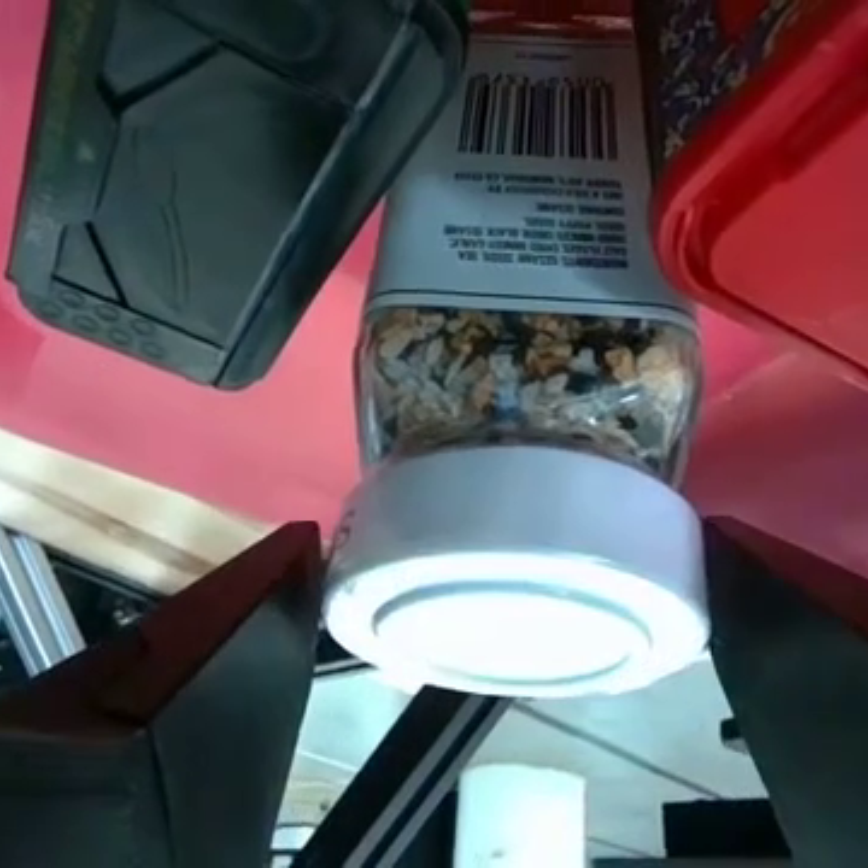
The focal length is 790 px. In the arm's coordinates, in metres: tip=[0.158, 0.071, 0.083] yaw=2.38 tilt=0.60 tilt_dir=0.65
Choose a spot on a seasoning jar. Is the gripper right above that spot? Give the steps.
Seasoning jar: at (517, 579)
Where the gripper would land: (528, 563)
Offset right in the picture: about -0.002 m
Offset up in the picture: about 0.021 m (measured in the arm's xy plane; from this camera angle, the point appears below the landing spot)
Picture right, in the arm's axes = (cos(yaw), sin(yaw)) = (cos(2.38), sin(2.38)) = (-0.724, 0.690)
Picture up, in the arm's axes = (-sin(yaw), cos(yaw)) = (-0.690, -0.724)
Move = offset right * picture right + offset up * picture up = -0.002 * (-0.724, 0.690) + 0.021 * (-0.690, -0.724) = (-0.013, -0.017) m
Target = tip + move = (0.158, 0.071) + (-0.013, -0.017) = (0.145, 0.054) m
Length of the move = sqrt((-0.013)^2 + (-0.017)^2) = 0.021 m
Lined up (within 0.02 m)? 0.021 >= 0.02, so no
